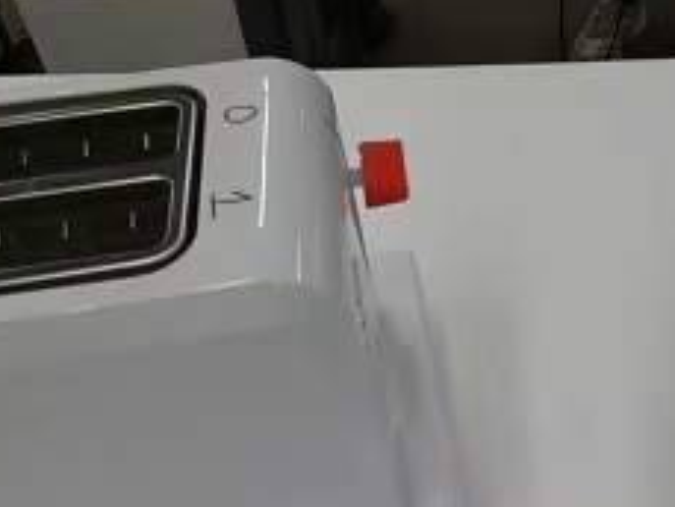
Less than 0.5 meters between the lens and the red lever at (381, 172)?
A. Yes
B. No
A.
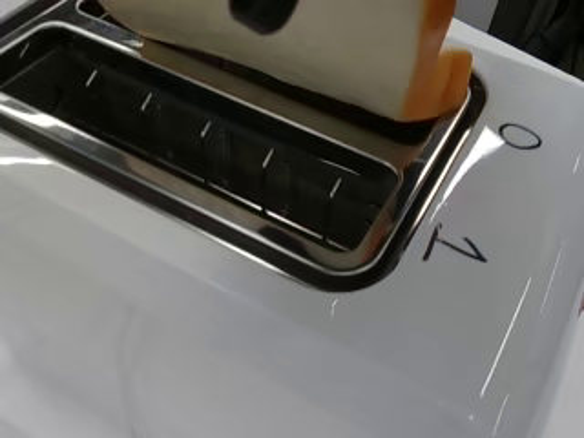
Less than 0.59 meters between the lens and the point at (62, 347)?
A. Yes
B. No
A.
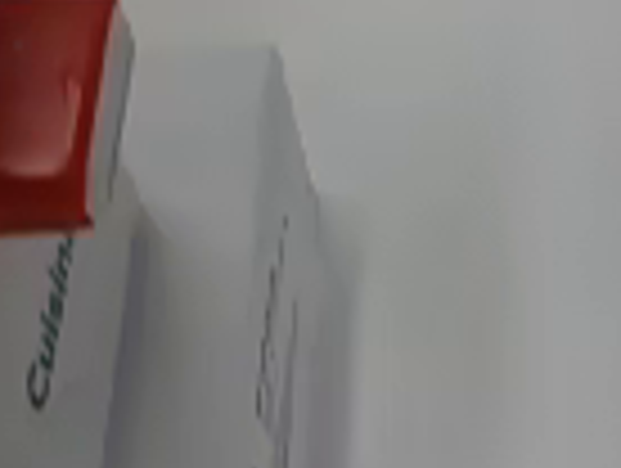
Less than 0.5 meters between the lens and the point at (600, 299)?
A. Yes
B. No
A.
